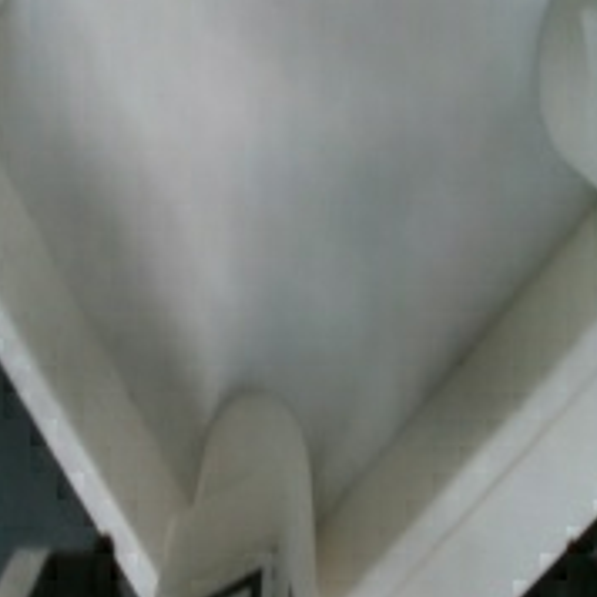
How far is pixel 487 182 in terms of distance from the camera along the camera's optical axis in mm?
143

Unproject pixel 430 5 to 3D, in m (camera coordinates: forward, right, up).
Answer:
(0.135, 0.034, 0.042)

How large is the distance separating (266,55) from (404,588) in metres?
0.087

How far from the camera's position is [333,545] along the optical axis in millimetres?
150

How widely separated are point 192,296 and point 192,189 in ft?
0.057

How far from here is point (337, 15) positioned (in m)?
0.135

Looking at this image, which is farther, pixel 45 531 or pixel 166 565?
pixel 45 531

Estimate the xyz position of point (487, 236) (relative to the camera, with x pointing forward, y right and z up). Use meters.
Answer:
(0.146, 0.052, 0.010)

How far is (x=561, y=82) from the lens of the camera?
132mm

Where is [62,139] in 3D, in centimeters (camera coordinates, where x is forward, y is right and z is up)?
(14.1, -6.2, 2.4)

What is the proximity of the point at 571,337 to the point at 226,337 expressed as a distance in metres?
0.091

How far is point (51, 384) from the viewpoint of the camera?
0.140m

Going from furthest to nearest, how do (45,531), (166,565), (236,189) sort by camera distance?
1. (45,531)
2. (236,189)
3. (166,565)

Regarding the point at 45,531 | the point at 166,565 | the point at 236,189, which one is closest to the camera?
the point at 166,565

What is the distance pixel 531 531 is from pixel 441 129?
63 mm

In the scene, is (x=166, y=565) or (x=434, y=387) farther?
(x=434, y=387)

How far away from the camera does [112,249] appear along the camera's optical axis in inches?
5.77

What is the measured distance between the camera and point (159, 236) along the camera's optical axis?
14.6cm

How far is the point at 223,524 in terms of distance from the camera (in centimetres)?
12.3

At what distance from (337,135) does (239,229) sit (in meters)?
0.030

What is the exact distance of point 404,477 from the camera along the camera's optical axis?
0.475ft

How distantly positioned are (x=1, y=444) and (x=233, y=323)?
0.074 metres
